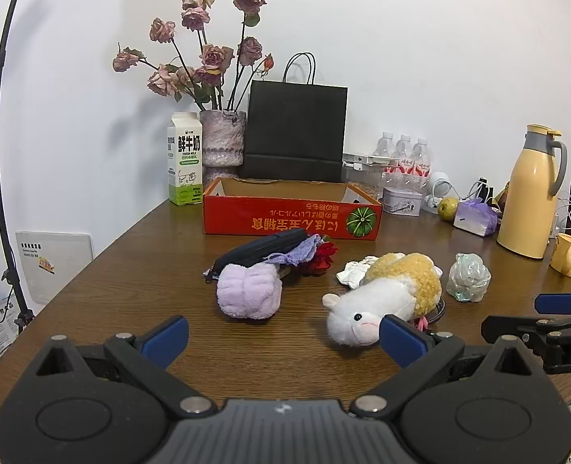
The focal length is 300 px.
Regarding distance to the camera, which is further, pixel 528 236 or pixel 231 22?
pixel 231 22

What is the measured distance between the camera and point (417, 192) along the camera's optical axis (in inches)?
31.97

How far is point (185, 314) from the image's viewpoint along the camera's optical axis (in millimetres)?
296

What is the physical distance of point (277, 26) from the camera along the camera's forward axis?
2.436ft

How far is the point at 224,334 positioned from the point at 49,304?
0.741 ft

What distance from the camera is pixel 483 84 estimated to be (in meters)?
0.806

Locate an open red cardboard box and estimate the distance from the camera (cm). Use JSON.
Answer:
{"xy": [292, 217], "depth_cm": 53.1}

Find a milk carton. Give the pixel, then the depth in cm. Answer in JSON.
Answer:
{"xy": [184, 161], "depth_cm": 69.5}

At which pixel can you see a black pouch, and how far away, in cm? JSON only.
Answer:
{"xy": [262, 247], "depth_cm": 36.0}

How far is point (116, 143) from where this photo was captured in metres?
0.819

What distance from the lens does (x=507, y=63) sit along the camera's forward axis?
77.3cm

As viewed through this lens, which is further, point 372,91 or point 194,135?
point 372,91

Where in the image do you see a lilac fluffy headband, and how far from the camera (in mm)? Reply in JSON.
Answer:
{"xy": [250, 291], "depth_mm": 274}

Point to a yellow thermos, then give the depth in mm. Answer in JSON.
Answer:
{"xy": [529, 195], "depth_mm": 516}

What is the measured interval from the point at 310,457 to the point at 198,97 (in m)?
0.786

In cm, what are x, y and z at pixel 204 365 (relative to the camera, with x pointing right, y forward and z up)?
(-6.8, 22.7, -11.2)

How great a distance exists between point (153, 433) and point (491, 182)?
1209mm

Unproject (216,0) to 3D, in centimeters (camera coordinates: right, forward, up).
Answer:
(-21.0, 69.8, 71.1)

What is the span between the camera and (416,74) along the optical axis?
80.0 cm

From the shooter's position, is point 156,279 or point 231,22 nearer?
point 156,279

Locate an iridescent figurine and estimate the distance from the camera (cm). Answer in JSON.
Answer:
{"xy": [468, 277], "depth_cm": 33.4}

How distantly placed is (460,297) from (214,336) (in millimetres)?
315

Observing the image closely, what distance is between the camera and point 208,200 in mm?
507
